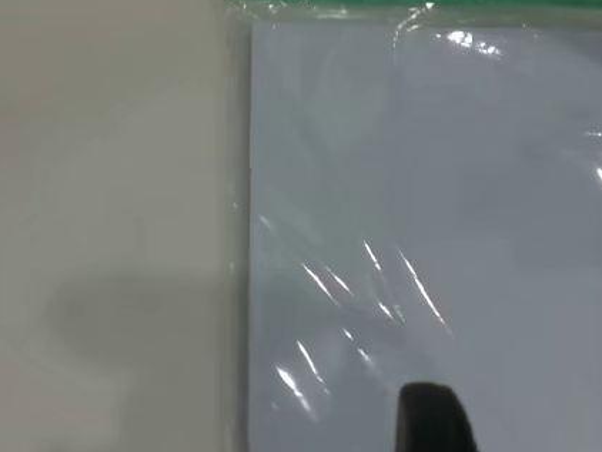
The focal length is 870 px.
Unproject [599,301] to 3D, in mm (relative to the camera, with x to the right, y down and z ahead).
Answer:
(119, 30, 353)

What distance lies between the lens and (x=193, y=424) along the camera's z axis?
333mm

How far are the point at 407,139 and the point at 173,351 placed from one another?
126 mm

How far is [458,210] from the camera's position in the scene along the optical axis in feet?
1.16

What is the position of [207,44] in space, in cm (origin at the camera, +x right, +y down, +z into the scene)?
(-3.8, -7.4, 35.6)

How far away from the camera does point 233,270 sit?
0.34m

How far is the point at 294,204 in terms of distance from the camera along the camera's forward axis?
1.142 ft

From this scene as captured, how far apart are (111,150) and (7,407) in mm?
106

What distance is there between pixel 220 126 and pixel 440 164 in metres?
0.09

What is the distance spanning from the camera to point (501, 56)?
361 millimetres

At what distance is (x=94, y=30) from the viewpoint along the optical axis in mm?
352

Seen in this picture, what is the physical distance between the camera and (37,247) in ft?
1.11

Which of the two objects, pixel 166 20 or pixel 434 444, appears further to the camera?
pixel 166 20

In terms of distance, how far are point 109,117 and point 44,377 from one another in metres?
0.10

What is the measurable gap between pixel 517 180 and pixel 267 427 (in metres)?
0.14

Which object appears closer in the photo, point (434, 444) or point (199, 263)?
point (434, 444)

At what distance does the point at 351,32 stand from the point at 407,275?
10.3 cm

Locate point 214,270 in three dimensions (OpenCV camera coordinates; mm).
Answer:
(-34, 17, 342)

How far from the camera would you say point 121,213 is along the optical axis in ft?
1.12

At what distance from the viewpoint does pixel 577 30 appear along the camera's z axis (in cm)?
36.4
